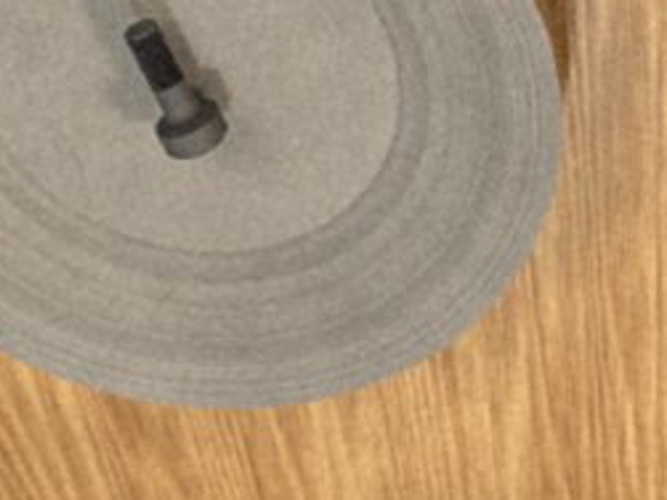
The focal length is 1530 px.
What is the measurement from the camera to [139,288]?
1.261 feet

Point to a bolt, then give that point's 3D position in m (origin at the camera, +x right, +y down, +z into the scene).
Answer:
(174,94), at (-0.034, -0.034, 0.340)

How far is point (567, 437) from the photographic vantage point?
0.411m

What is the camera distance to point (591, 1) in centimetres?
32.9

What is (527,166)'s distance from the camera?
1.096 feet

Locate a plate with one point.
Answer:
(49, 115)

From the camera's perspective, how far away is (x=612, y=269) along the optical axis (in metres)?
0.374
